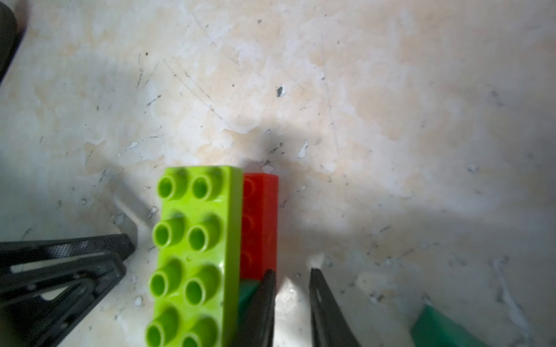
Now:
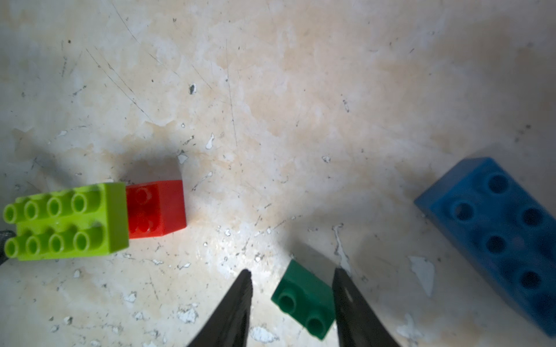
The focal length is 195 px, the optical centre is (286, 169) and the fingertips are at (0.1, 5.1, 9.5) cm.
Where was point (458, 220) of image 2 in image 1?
out of view
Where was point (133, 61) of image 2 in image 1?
[212, 67]
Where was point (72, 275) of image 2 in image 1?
[133, 302]
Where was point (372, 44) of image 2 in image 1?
[530, 21]
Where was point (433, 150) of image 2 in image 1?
out of view
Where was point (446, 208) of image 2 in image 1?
out of view
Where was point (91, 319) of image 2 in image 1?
out of view
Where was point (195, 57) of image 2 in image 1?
[284, 57]
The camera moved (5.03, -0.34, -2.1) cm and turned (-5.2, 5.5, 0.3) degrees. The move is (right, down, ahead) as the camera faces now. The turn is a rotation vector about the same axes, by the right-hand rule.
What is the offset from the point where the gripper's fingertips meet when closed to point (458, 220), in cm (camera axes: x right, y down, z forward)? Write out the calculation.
Match in image 1: out of view, so can't triangulate
Depth ≈ 8.1 cm
Right of the camera = (x - centre x) × depth / focal length = (458 - 286) × 8.1 / 195 = 7.1 cm
Down from the camera = (y - centre y) × depth / focal length = (220 - 169) × 8.1 / 195 = 2.1 cm
Offset = (right, down, depth) - fingertips = (7.1, 2.1, 8.1) - (0.1, 5.1, 9.5) = (7.0, -3.0, -1.4) cm
Would the fingertips close on that exact spot? no
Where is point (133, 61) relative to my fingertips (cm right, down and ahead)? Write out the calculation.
Match in image 1: (212, 67)
Lens distortion: small
Corrected for the turn = (212, 67) rotated by (5.2, -5.5, -0.3) degrees = (184, 38)
Shift in x = 184 - 133 = 51 px
Pixels from centre = 184 - 286 = -102 px
Depth = (focal length × move right - pixels from centre × move ahead) / shift = (195 × 5.03 - (-102) × (-2.1)) / 51 = (980.85 - 214.2) / 51 = 766.65 / 51 = 15.0 cm
Right of the camera ≈ -11.9 cm
Down from the camera ≈ -7.8 cm
Offset = (right, down, depth) - fingertips = (-11.9, -7.8, 15.0) - (0.1, 5.1, 9.5) = (-12.0, -12.9, 5.5) cm
Would the fingertips close on that exact spot? no
